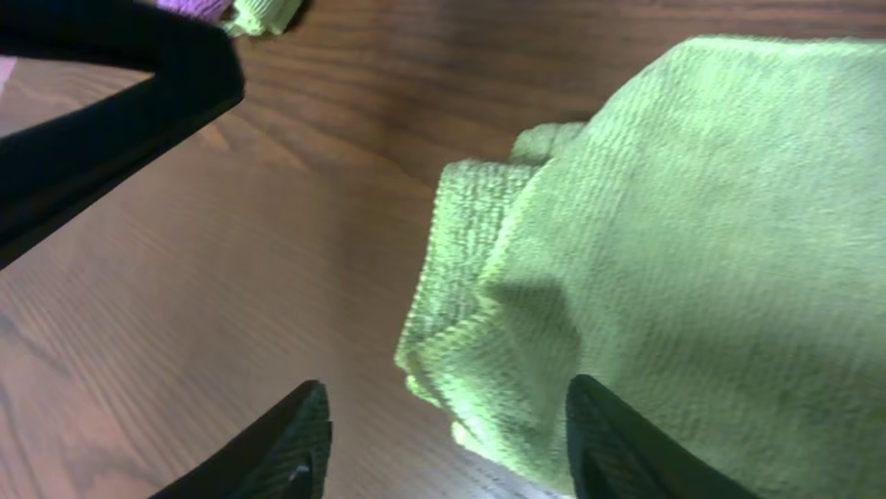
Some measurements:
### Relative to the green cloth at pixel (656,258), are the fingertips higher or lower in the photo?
Lower

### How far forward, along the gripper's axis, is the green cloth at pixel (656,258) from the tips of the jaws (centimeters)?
2.6cm

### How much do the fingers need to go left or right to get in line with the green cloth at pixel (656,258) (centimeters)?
Right by 5.3cm

